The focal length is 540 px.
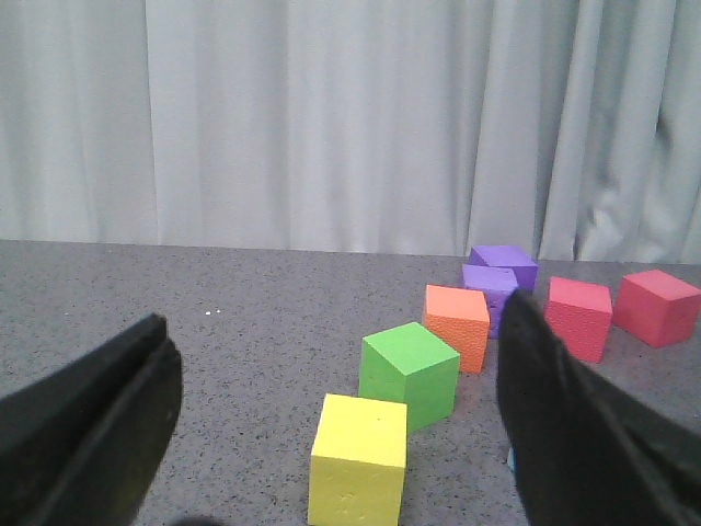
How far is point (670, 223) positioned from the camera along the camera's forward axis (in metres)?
0.79

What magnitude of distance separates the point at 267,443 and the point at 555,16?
1.965 ft

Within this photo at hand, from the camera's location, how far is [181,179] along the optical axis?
0.74m

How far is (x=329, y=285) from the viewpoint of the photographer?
2.268ft

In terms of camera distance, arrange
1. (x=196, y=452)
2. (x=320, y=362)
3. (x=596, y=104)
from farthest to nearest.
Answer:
(x=596, y=104) → (x=320, y=362) → (x=196, y=452)

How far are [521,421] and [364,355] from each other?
375 mm

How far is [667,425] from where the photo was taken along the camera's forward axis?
7.3cm

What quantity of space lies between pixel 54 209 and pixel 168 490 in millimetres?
517

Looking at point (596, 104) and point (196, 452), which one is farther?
point (596, 104)

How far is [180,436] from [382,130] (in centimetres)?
45.7

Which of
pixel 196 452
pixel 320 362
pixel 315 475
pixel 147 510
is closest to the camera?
pixel 315 475

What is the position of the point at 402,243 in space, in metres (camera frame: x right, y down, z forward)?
(0.076, 0.007, 0.794)

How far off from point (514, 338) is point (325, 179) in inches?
25.98

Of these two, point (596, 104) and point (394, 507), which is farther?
point (596, 104)

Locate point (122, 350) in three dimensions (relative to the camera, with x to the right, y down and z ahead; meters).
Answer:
(-0.036, 0.018, 0.085)

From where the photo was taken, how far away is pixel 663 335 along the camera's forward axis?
59.4 centimetres

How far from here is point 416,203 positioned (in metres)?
0.77

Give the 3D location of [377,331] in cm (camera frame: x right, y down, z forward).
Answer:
(2.9, 10.3, 59.5)

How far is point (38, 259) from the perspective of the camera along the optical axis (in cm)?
71.3

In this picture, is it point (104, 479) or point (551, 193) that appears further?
point (551, 193)

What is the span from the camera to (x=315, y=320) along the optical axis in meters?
0.61

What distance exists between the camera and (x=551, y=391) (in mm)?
89

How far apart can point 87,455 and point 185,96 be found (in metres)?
0.69
